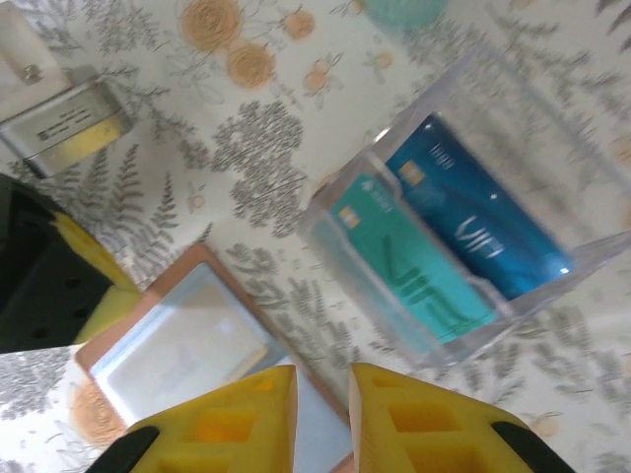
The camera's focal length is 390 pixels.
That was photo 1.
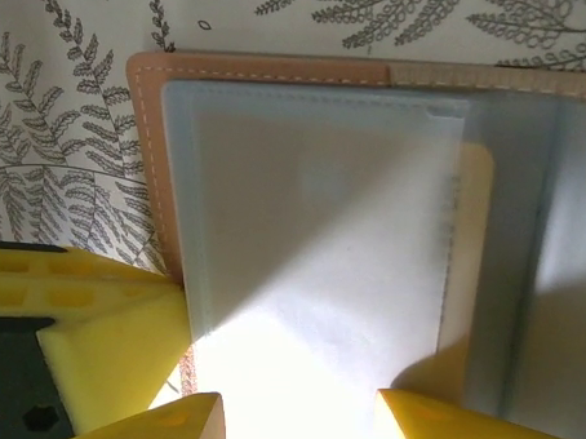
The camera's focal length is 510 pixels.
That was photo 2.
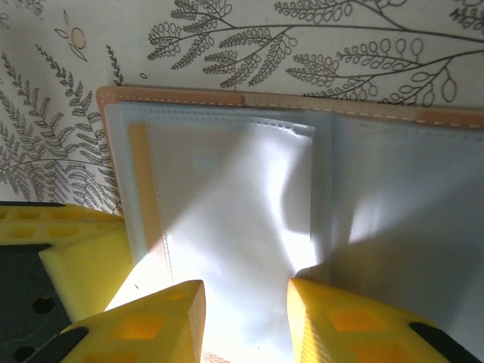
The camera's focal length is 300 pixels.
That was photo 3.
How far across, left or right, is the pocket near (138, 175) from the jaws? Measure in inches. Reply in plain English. Best guess: 1.6 inches left.
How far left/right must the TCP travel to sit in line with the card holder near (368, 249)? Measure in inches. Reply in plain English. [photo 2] I'd say 0.5 inches right.
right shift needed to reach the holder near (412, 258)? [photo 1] Yes
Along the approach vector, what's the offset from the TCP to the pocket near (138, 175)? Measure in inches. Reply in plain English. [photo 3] The pocket near (138, 175): 1.2 inches.
